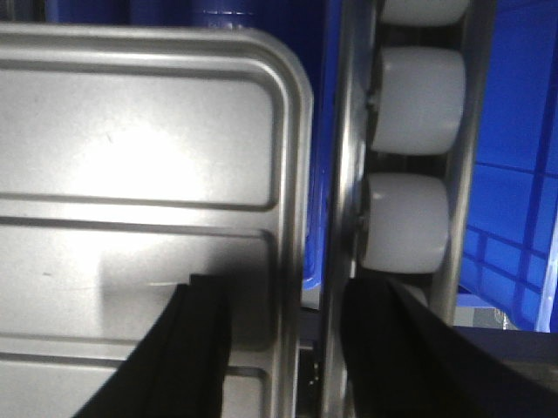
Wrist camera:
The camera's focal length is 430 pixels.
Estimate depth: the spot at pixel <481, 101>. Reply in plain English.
Estimated at 13 centimetres.
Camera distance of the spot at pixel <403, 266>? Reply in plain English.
It's about 13 centimetres away.
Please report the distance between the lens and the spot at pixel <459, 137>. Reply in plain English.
About 13 centimetres from the camera.
